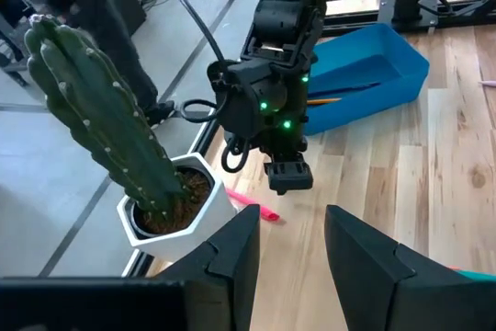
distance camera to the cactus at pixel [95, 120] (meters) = 0.25
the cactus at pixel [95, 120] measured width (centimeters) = 7
